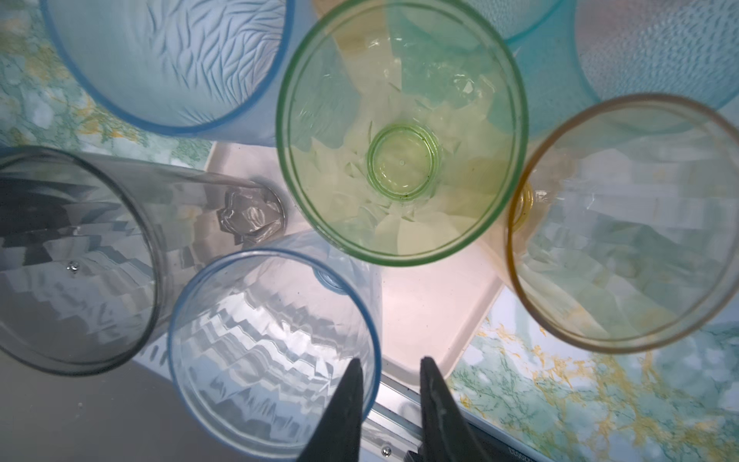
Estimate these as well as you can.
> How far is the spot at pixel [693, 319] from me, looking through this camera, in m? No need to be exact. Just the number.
0.09
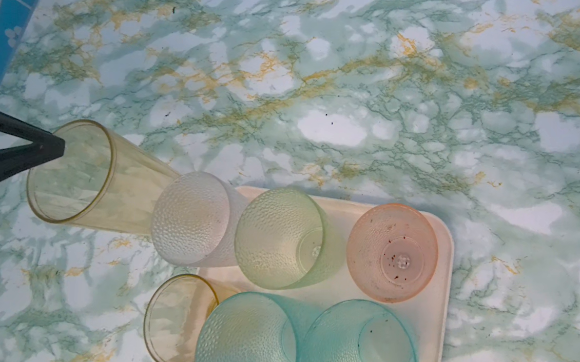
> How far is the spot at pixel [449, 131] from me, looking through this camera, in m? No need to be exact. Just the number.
0.35
